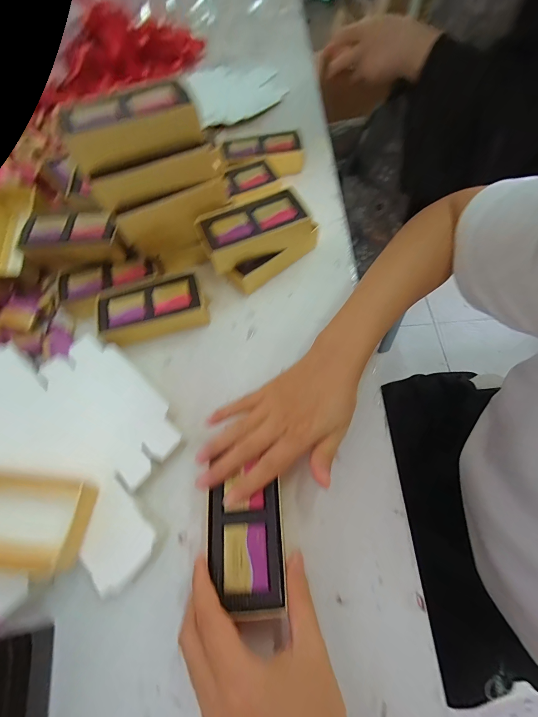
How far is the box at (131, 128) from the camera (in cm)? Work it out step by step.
Endpoints: (65, 146), (195, 108)
Real span ~ 12.0 cm
Apparent span = sqrt((195 - 65)**2 + (146 - 108)**2) = 135 px
Focal length ~ 290 px
Depth = focal length * real span / apparent span = 290 * 12.0 / 135 = 25.8 cm
